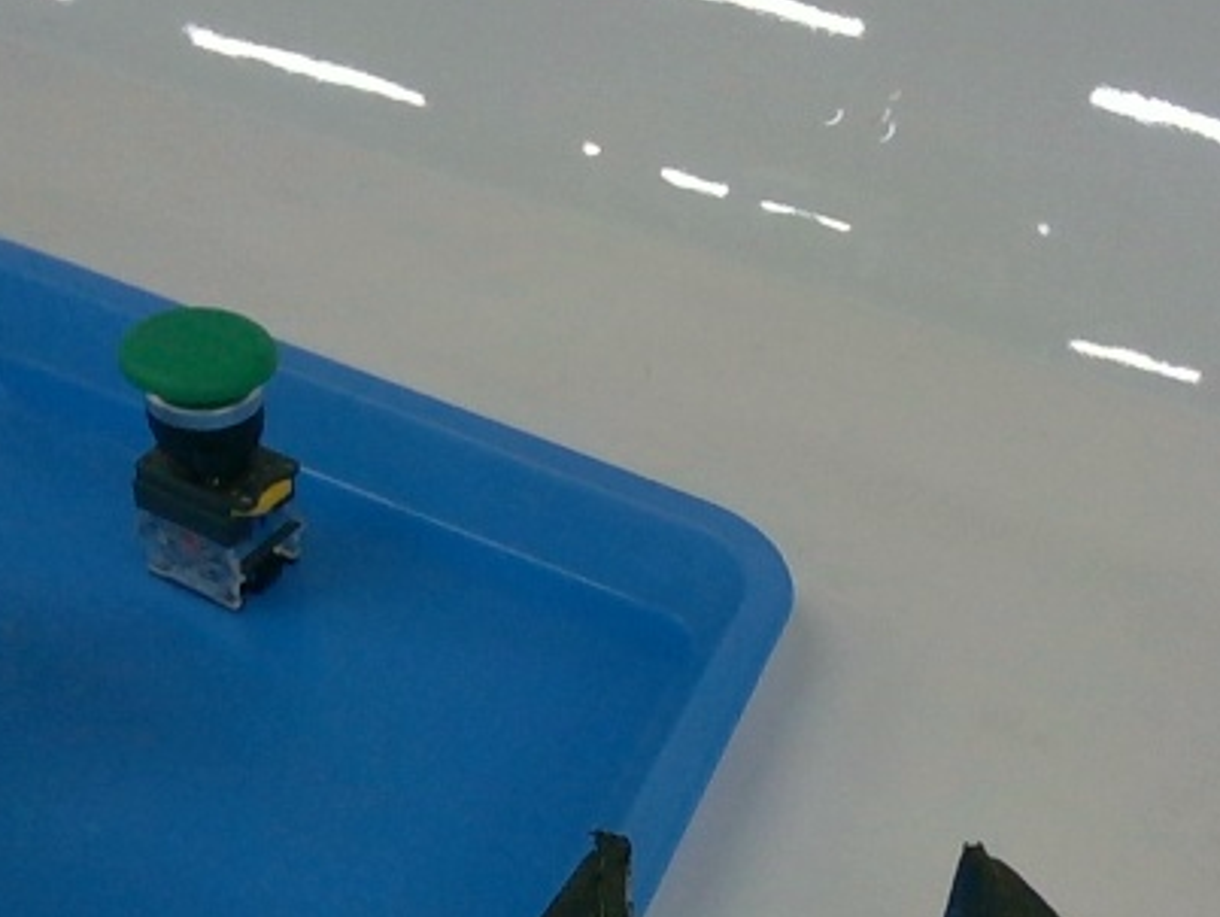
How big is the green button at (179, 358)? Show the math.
Real size ≈ 3.7 cm
Edges: (119, 358), (277, 358)
Size in the image = 277 − 119 = 158 px
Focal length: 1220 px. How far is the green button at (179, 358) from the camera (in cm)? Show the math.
Distance from the camera = focal length × real size ÷ size in the image = 1220 × 3.7 ÷ 158 = 28.6 cm
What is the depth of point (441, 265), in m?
0.51
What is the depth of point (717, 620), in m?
0.35
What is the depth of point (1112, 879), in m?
0.33
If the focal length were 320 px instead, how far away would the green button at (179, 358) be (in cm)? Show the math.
Distance from the camera = focal length × real size ÷ size in the image = 320 × 3.7 ÷ 158 = 7.5 cm
